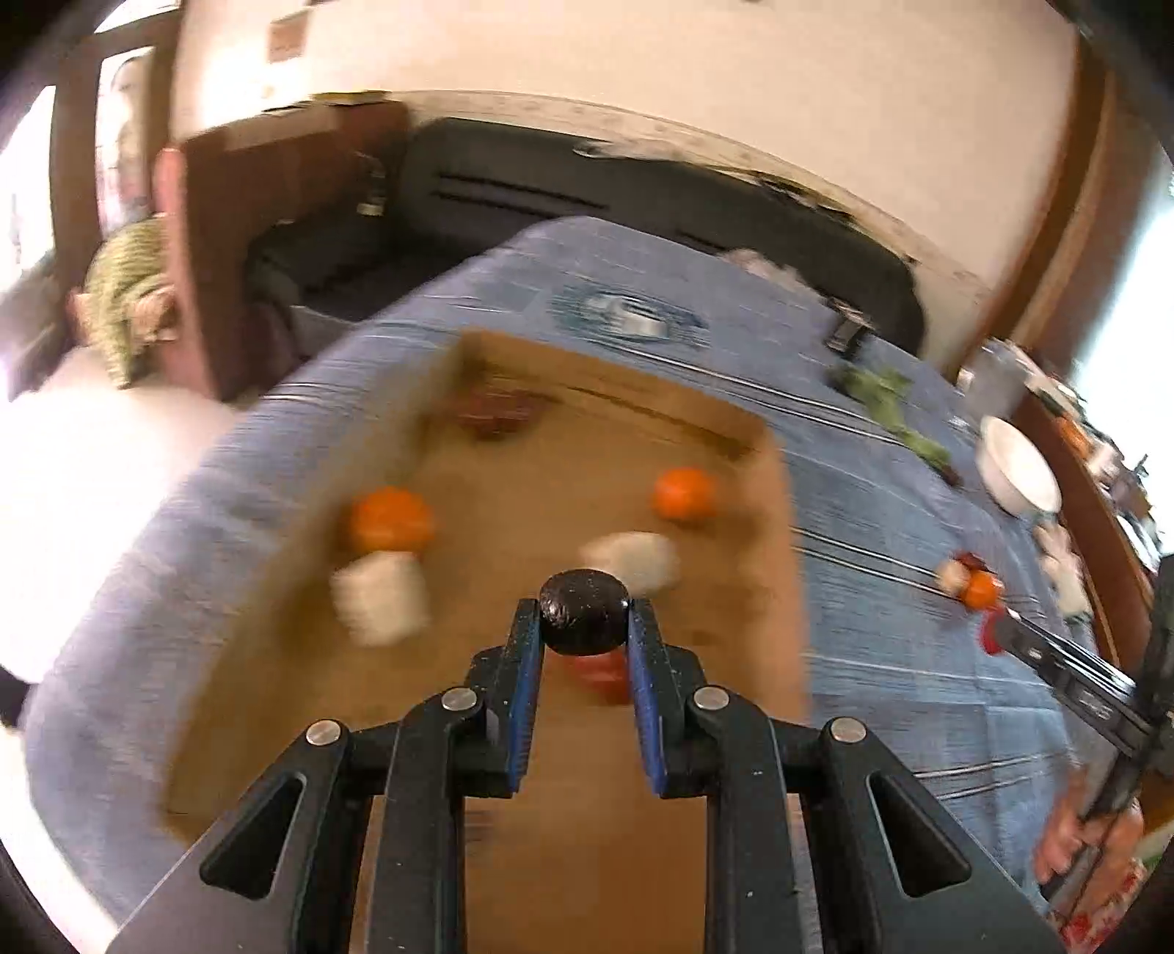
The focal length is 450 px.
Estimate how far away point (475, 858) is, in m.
0.115
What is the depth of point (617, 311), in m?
0.407
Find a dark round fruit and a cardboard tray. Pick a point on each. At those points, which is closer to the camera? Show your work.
Dark round fruit: at (585, 613), depth ≈ 11.2 cm
Cardboard tray: at (575, 807), depth ≈ 13.6 cm
Comparison: 11.2 < 13.6
Closer to the camera: dark round fruit
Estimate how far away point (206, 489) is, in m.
0.174
